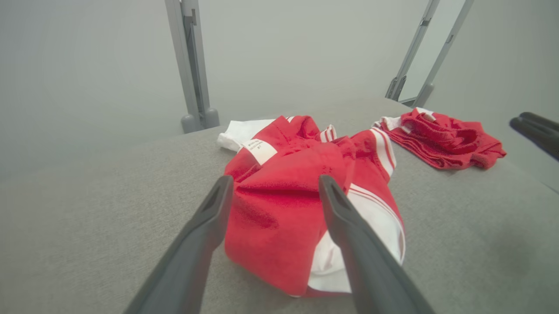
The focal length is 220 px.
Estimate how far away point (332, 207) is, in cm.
8.2
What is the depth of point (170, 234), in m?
0.207
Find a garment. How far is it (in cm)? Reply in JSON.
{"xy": [451, 143], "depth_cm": 32.9}
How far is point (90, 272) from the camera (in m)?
0.176
